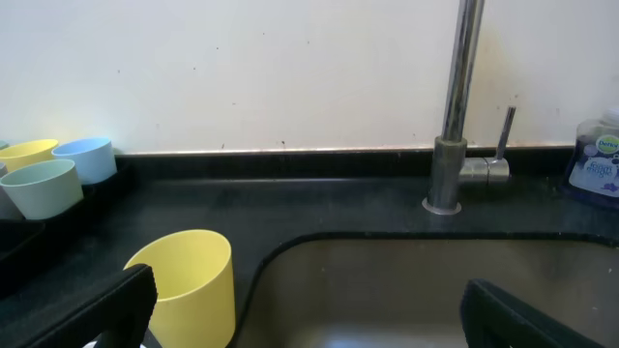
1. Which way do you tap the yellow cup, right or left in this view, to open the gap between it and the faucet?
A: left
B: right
A
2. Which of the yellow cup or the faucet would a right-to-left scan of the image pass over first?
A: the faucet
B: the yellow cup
A
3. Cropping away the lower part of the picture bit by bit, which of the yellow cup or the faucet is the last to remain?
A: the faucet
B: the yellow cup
A
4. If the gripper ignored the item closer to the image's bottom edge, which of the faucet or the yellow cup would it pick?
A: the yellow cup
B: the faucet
B
